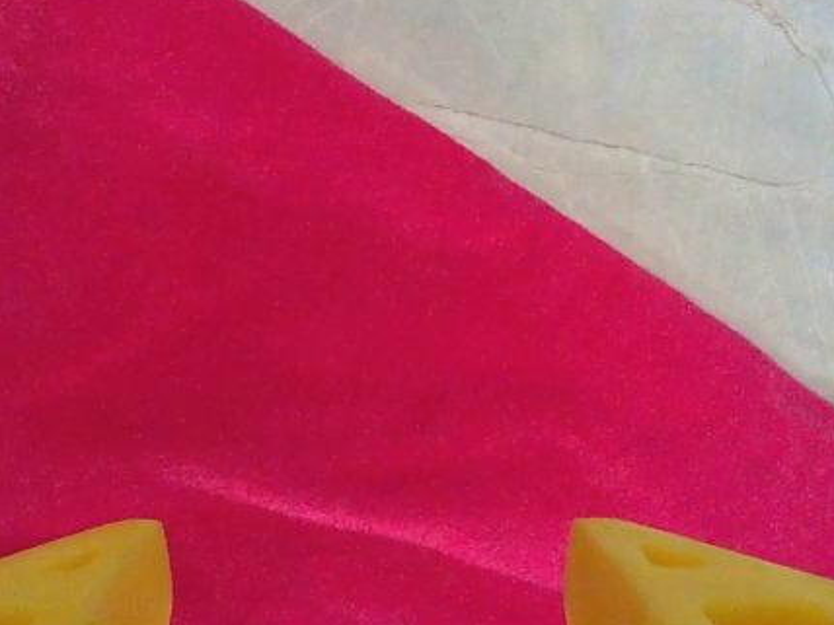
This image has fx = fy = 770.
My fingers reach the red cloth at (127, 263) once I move 5 centimeters left, 0 centimeters up and 8 centimeters forward.
